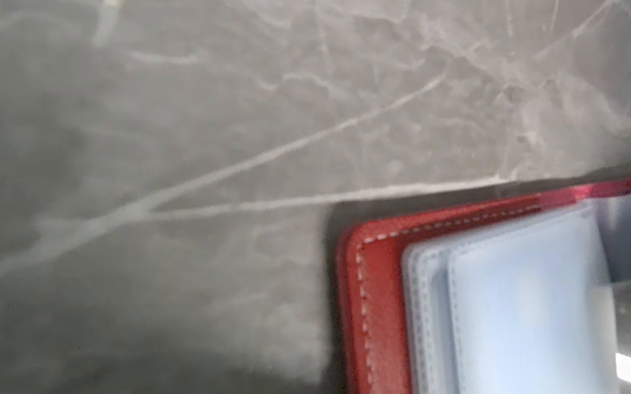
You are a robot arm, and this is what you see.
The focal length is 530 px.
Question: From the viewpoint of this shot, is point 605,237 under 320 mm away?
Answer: yep

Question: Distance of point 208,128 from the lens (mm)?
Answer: 84 mm

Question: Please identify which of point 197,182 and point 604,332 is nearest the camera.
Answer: point 197,182

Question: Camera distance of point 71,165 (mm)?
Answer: 75 mm

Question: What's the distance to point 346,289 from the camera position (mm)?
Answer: 93 mm

